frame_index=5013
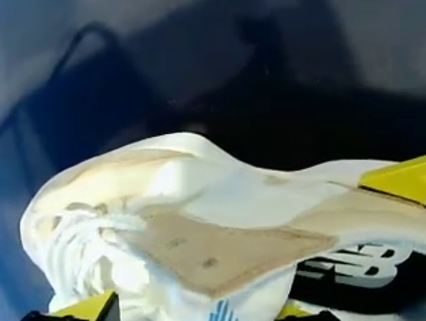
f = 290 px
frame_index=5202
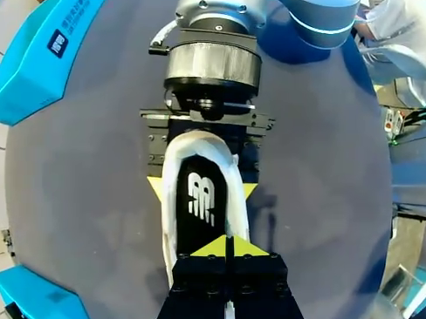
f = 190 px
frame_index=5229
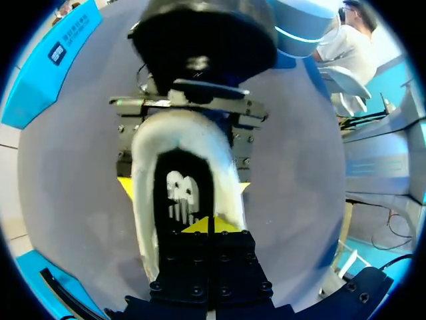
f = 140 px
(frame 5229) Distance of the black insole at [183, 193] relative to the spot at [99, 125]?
About 6.5 inches apart.

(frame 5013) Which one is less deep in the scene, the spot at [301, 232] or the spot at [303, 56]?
It looks like the spot at [301, 232] is nearer.

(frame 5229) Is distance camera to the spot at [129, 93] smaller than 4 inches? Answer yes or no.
no

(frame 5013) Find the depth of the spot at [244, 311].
3.1 inches from the camera.

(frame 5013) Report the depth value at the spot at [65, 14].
8.4 inches, roughly.

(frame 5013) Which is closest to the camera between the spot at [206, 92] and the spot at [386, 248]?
It looks like the spot at [386, 248] is nearer.

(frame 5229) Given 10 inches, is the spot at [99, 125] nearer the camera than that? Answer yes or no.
yes

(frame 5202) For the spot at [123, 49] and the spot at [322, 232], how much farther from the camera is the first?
My estimate is 2.2 inches.

